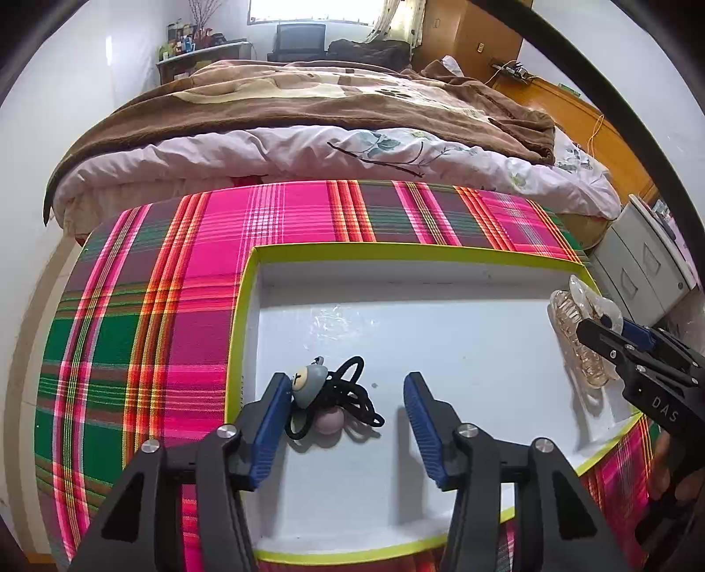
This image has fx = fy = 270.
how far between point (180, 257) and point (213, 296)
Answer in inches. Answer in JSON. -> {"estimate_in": 2.0}
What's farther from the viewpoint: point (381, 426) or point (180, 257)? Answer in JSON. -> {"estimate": "point (180, 257)"}
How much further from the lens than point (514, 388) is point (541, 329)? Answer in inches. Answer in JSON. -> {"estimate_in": 1.2}
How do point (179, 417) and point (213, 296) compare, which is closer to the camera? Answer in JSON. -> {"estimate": "point (179, 417)"}
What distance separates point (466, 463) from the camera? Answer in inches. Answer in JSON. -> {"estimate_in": 2.5}
